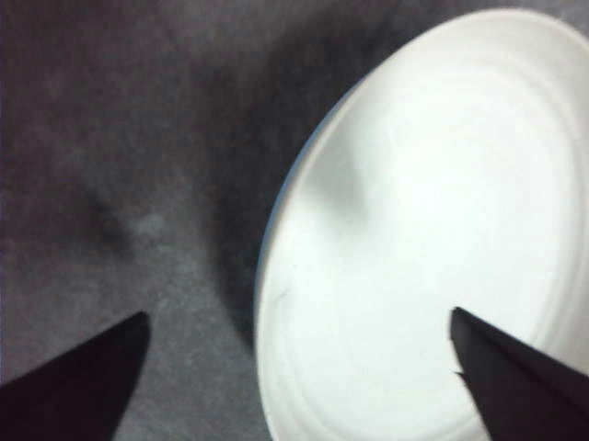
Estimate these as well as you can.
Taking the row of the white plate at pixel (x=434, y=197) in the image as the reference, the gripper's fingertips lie below it.
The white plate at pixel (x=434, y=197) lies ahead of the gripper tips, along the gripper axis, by 2.7 inches.
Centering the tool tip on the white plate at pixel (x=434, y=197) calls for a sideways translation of 2.2 inches to the right.
